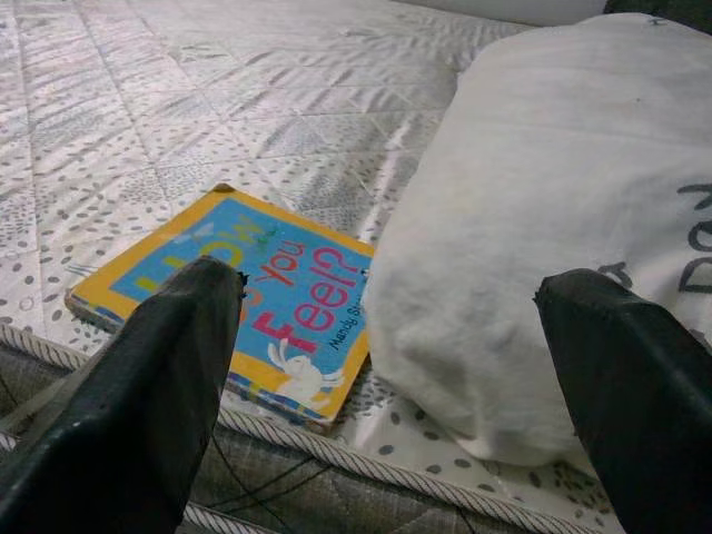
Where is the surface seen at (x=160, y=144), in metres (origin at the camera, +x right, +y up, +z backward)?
(-0.201, 0.121, -0.464)

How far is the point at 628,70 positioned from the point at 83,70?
2.054ft

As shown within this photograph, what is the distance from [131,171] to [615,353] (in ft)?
1.422

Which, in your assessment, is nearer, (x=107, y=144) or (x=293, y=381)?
(x=293, y=381)

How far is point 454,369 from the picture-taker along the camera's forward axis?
0.231 meters

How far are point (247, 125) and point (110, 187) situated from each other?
0.187 meters

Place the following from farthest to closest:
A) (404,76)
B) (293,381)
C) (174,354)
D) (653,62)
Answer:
(404,76), (653,62), (293,381), (174,354)

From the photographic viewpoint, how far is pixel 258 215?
1.243 ft

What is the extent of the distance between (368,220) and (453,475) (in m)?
0.239

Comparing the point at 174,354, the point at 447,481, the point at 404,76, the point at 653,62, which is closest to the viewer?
the point at 174,354

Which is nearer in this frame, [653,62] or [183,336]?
[183,336]

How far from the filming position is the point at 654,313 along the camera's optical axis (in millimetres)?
73

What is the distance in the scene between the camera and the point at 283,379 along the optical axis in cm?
26.3

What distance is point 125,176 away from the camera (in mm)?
408

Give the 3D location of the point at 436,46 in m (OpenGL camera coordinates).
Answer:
(0.163, 0.446, -0.933)

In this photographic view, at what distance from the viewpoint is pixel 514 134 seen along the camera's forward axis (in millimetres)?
273

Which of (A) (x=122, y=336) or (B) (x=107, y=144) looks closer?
(A) (x=122, y=336)

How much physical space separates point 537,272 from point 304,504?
0.169m

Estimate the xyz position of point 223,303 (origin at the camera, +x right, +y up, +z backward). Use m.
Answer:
(-0.026, -0.008, -0.087)

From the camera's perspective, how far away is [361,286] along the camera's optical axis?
0.335 m

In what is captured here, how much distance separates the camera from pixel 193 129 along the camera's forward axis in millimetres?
498

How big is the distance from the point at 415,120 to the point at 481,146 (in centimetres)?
35.8

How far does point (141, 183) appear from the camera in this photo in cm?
40.4
